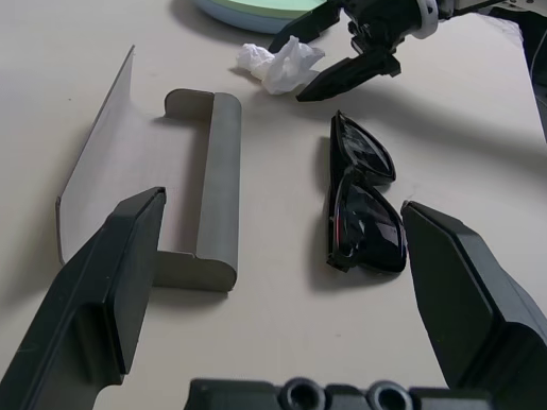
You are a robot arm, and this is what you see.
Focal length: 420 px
Going straight from pixel (477, 73) to the blue plate @ (229, 19) covers 28.7 cm.
In this image, the blue plate @ (229, 19) is behind pixel (544, 363) by roughly 36.0 cm.
Comparing pixel (143, 370) and pixel (133, 136), the more distant object is pixel (133, 136).
In camera coordinates, pixel (91, 191) has a depth of 24.3 cm.
The distance between the camera and pixel (477, 73) comes out to 48.1 cm.
Of pixel (156, 26) and pixel (288, 54), the lower depth value goes to pixel (288, 54).
